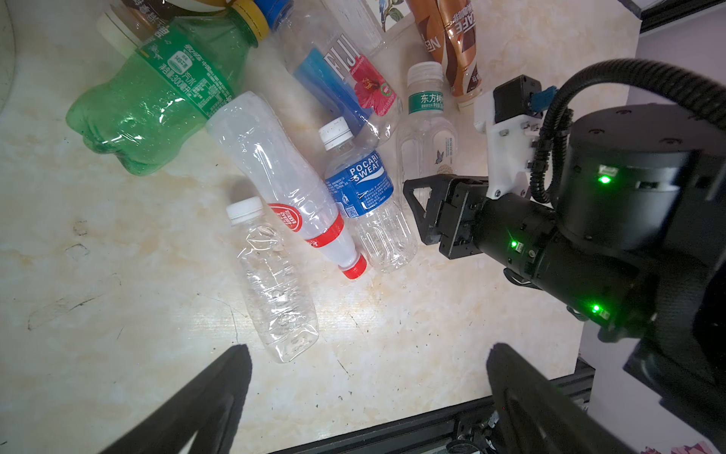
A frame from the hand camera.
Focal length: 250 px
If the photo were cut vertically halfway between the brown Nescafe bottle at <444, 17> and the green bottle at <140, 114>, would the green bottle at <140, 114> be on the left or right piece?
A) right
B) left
B) left
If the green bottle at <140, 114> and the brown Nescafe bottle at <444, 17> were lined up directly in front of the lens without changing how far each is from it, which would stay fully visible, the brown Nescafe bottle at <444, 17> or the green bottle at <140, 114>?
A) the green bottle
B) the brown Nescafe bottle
A) the green bottle
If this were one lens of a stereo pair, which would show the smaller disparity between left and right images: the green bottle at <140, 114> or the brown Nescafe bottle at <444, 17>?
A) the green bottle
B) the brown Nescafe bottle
B) the brown Nescafe bottle
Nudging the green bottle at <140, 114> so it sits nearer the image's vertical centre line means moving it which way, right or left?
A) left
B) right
B) right
